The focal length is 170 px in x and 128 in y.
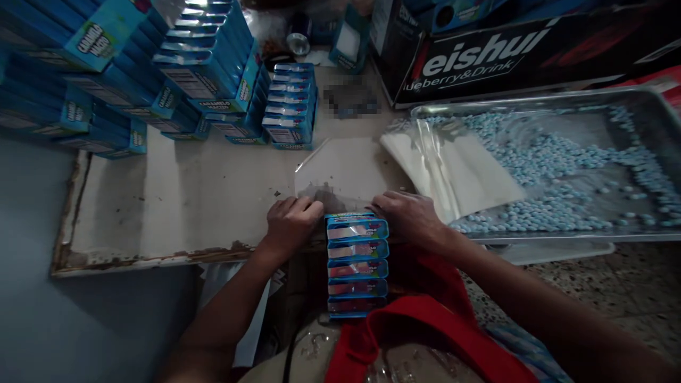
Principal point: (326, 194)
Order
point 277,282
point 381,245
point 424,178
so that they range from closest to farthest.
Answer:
point 381,245, point 424,178, point 277,282

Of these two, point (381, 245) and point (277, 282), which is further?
point (277, 282)

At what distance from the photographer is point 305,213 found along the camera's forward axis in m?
0.26

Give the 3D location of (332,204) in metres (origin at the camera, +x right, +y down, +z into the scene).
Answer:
(0.012, 0.028, 0.355)

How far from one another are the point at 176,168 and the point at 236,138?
0.18 metres

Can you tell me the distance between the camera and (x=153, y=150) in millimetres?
418

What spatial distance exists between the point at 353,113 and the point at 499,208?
0.41 metres

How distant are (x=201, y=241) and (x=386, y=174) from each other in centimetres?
44.4

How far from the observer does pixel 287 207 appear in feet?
0.90

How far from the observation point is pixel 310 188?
372 millimetres

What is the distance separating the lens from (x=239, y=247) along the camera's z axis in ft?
1.16

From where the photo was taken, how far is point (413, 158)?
0.37 metres

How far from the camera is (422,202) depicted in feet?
0.83

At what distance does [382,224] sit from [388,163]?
0.22 meters

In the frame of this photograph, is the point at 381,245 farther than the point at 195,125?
No

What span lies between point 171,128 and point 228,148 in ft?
0.40

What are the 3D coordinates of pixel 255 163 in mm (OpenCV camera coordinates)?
(-169, -95, 403)

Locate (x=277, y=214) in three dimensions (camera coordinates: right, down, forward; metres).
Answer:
(-0.076, 0.043, 0.262)

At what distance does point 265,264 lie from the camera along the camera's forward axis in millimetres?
274

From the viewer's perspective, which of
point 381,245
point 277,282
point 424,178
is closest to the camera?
point 381,245

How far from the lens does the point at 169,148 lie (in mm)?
414

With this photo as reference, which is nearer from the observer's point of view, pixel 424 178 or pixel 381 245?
pixel 381 245

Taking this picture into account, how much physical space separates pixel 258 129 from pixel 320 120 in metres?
0.15
